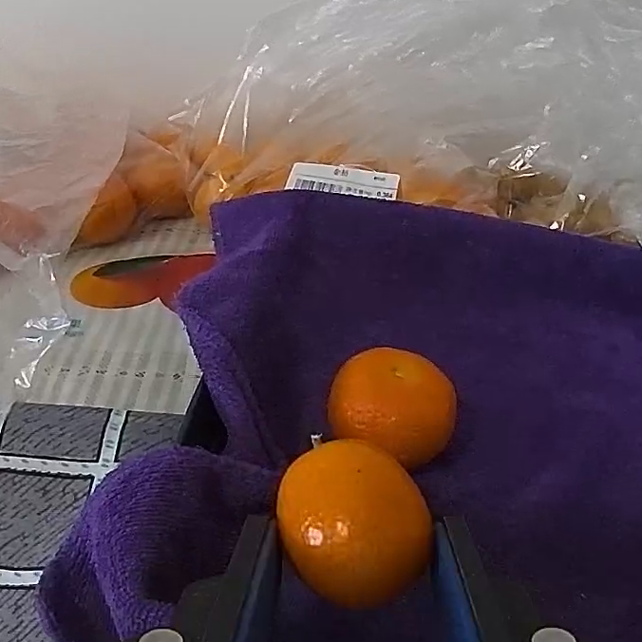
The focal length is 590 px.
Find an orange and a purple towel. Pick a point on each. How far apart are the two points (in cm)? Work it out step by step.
Orange: pixel (355, 523), depth ≈ 10.5 cm
Purple towel: pixel (619, 468), depth ≈ 18.9 cm
Difference in the image plane ≈ 9.3 cm
Depth difference = 18.9 - 10.5 = 8.4 cm
Total distance = √(difference in the image plane² + depth difference²) = √(9.3² + 8.4²) = 12.5 cm
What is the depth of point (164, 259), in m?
0.271
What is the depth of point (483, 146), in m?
0.308
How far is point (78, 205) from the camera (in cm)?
20.9
